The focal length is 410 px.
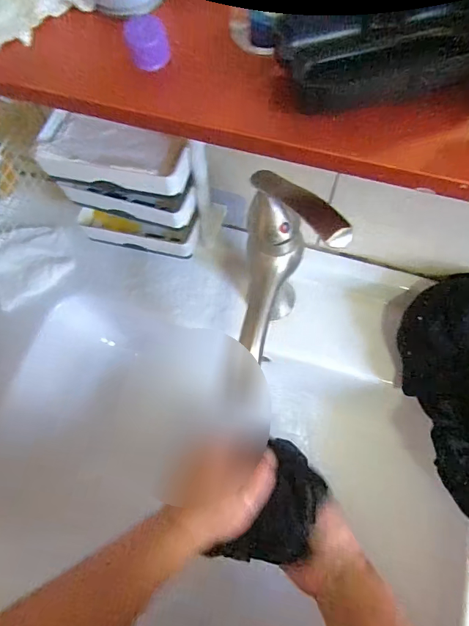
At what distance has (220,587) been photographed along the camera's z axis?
17.87 inches

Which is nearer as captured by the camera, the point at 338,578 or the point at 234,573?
the point at 338,578

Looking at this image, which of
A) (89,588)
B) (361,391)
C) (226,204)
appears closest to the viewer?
(89,588)

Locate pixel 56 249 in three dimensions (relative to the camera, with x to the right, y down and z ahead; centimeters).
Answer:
(-21.5, -7.7, 49.7)

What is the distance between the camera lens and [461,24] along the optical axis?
7.40 inches

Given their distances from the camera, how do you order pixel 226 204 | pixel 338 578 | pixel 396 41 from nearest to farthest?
pixel 396 41 < pixel 338 578 < pixel 226 204

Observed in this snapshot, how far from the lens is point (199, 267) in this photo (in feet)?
1.57

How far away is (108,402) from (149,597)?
0.23 m

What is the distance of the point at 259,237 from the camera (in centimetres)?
34.1

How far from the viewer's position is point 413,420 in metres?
0.47

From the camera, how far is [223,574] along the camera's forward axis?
1.509 ft

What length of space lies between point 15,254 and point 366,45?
0.44 metres

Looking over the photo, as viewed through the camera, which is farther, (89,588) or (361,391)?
(361,391)

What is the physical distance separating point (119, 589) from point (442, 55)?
401 millimetres

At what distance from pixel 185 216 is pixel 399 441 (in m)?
0.35

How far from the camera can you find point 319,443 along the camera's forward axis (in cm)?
52.1

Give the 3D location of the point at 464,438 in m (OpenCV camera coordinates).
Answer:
(0.220, 0.121, 0.394)

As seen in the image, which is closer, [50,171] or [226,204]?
[50,171]

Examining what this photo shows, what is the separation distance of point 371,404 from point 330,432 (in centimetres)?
6.2

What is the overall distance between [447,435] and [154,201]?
0.36 meters

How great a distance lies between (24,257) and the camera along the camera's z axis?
0.49 metres

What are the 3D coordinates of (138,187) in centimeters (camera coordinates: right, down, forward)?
(-7.8, -10.2, 33.3)

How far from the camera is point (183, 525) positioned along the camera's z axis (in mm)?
347
